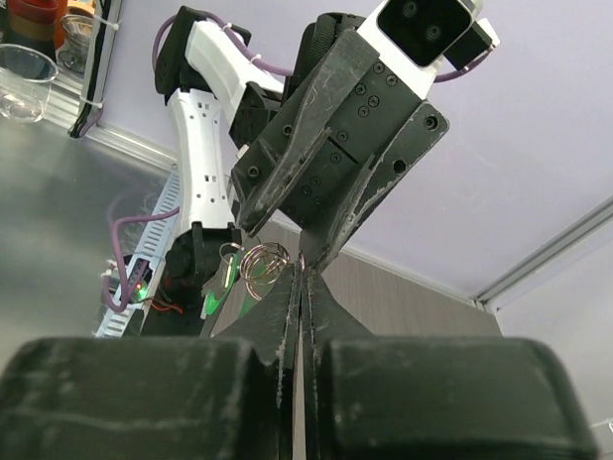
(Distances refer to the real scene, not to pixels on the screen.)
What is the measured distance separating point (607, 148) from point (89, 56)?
93.7 centimetres

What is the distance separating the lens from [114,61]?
0.634m

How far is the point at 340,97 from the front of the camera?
0.629 feet

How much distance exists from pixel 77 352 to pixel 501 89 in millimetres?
765

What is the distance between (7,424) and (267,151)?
0.613 feet

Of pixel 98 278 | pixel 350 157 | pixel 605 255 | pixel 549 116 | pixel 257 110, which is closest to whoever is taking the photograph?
pixel 350 157

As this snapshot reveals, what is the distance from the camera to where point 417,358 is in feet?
0.110

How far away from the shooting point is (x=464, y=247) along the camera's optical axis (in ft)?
3.025

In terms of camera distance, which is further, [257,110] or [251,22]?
[251,22]

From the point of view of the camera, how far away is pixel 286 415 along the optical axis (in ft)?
0.201

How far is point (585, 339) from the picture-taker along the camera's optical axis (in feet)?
2.564

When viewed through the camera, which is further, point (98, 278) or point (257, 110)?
point (98, 278)

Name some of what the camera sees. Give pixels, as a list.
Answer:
- silvery keyring (259,262)

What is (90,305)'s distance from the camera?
0.494m

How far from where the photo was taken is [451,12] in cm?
19.9

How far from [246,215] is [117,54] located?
608mm

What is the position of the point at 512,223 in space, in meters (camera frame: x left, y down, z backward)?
(-0.463, -0.015, -0.867)

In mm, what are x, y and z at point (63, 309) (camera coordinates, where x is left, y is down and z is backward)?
(298, 98, -474)
